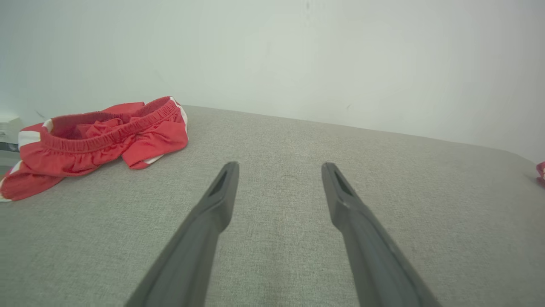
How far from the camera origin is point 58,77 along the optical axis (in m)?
0.612

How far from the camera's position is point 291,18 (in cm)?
53.1

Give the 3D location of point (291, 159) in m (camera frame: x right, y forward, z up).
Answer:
(0.029, 0.314, 0.005)

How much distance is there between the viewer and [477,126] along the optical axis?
0.668m

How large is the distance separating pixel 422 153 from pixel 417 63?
1.151 feet

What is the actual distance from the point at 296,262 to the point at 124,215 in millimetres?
184

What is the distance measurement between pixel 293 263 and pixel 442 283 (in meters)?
0.149

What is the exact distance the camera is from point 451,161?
0.382m

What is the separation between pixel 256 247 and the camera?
0.654 feet

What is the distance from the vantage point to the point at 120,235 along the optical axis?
0.194 m

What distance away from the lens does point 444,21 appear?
1.703 ft

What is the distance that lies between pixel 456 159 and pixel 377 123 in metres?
0.306

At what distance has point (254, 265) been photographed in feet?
0.616

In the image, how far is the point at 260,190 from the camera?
254mm

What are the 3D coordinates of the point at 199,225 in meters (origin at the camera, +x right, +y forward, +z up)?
(-0.025, 0.070, -0.022)

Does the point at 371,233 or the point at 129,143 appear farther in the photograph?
the point at 129,143

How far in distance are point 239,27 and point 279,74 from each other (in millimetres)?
160

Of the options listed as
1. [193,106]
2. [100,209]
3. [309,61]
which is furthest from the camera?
[309,61]

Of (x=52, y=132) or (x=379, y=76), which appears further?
(x=379, y=76)

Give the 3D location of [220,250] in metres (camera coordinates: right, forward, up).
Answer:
(-0.049, 0.194, -0.084)

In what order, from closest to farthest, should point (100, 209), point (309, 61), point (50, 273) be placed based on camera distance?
point (50, 273) → point (100, 209) → point (309, 61)

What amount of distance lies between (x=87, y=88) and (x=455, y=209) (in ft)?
3.170
